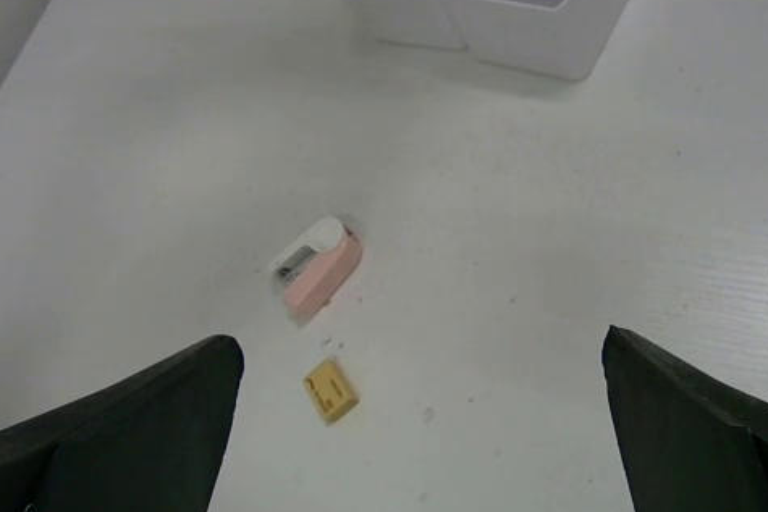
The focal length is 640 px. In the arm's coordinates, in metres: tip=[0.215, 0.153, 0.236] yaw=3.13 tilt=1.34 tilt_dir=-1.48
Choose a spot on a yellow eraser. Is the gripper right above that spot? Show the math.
Yellow eraser: pixel (330, 390)
Spot straight below the gripper: (593, 469)
Gap right in the picture ≈ -0.153 m
Gap up in the picture ≈ 0.054 m
Picture right, in the arm's axes = (cos(yaw), sin(yaw)) = (cos(3.13), sin(3.13)) = (-1.000, 0.012)
Picture up, in the arm's axes = (-sin(yaw), cos(yaw)) = (-0.012, -1.000)
Move = gap right × picture right + gap up × picture up = -0.153 × (-1.000, 0.012) + 0.054 × (-0.012, -1.000) = (0.152, -0.056) m
Target = tip + move = (0.215, 0.153) + (0.152, -0.056) = (0.367, 0.097) m
Distance to move = √(0.152² + (-0.056)²) = 0.162 m
Lined up (within 0.02 m)? 0.162 ≥ 0.02, so no
